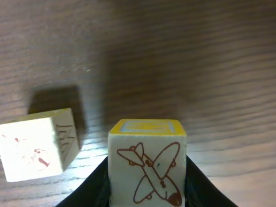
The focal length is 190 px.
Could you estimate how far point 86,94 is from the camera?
12.0 centimetres

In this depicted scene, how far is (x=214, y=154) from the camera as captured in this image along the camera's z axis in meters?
0.125

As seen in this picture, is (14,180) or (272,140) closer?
(14,180)

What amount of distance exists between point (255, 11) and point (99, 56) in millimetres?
101

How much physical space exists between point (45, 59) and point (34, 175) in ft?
0.224

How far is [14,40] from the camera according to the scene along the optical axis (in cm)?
11.7

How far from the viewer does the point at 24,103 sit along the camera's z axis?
12.2 cm

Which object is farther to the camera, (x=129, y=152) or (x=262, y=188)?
(x=262, y=188)

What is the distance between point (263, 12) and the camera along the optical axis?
11.3 centimetres

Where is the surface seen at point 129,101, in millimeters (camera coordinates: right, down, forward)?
(-5, -1, 121)

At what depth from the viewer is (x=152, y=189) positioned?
0.226 ft

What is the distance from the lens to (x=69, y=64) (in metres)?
0.118

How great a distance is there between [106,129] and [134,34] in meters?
0.063

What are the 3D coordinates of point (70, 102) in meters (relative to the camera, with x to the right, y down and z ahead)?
(-0.043, -0.001, 0.121)

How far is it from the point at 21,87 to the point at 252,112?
0.494 feet

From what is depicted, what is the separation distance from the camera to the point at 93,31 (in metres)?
0.115

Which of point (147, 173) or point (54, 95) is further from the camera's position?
point (54, 95)
